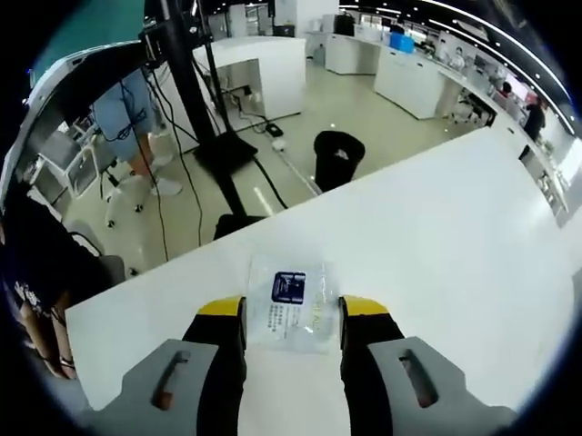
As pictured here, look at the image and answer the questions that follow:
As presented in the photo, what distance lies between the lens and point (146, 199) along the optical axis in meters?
1.147

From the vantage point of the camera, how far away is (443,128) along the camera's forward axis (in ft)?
5.679

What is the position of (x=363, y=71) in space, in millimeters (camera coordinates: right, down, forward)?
(1229, -2488, 2490)

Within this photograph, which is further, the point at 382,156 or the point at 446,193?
the point at 382,156

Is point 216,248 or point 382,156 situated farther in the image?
point 382,156

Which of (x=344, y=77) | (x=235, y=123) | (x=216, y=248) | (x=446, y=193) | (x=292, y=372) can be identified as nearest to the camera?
(x=292, y=372)

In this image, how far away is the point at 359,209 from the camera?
16.3 cm

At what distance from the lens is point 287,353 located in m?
0.102

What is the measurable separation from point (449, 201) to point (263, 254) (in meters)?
0.209

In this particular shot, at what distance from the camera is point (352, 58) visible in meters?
2.252

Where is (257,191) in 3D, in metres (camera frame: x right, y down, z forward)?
(-0.209, -0.140, 1.143)

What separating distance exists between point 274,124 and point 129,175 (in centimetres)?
144.4

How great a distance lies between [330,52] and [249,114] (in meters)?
2.218

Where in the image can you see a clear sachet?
(293, 304)

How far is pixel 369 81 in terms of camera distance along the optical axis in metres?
2.408

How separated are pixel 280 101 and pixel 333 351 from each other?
1.725 metres

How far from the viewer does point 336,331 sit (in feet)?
0.360

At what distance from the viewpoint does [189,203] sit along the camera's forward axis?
1.121m
